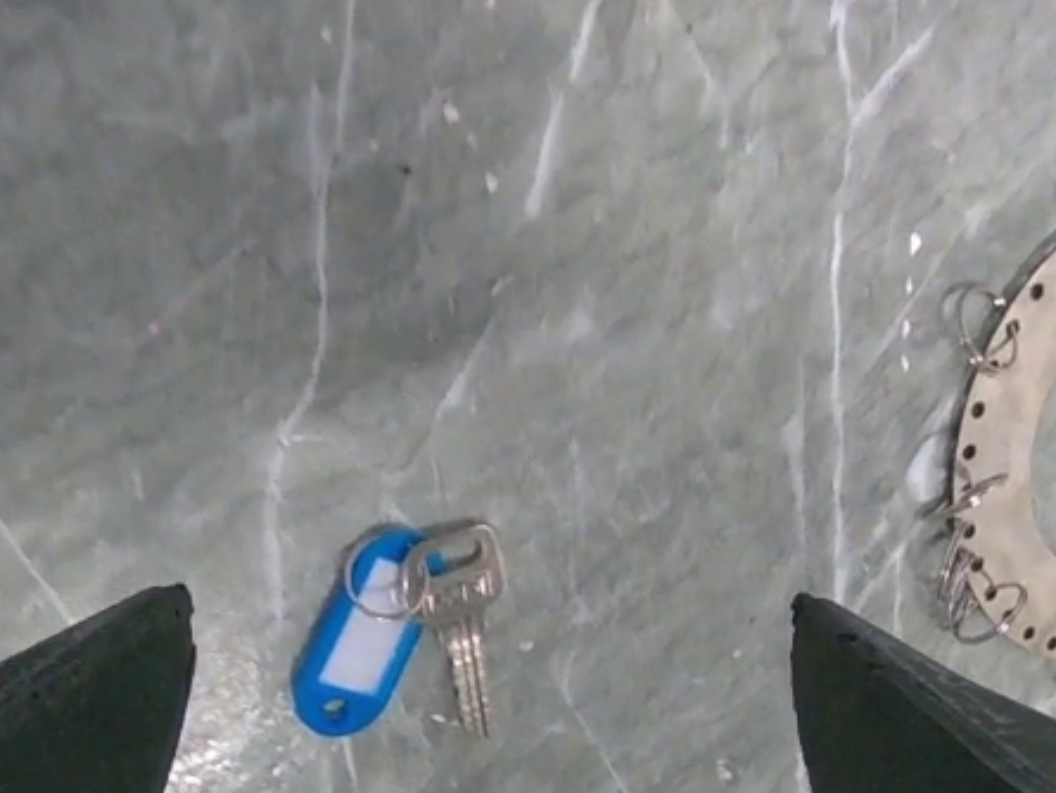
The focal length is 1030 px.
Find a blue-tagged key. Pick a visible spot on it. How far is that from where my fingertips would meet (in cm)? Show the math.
Where the fingertips would meet: pixel (489, 613), depth ~ 14.9 cm
Blue-tagged key: pixel (347, 670), depth ~ 22.5 cm
Forward = object depth - fingertip depth = 22.5 - 14.9 = 7.6 cm
Right of the fingertips ~ -3.4 cm
Down from the fingertips ~ 2.1 cm
Distance = sqrt(forward**2 + right**2 + down**2) = sqrt(7.6**2 + (-3.4)**2 + 2.1**2) = 8.6 cm
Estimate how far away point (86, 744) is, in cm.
11.4
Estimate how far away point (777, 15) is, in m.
0.224
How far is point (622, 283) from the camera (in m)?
0.228
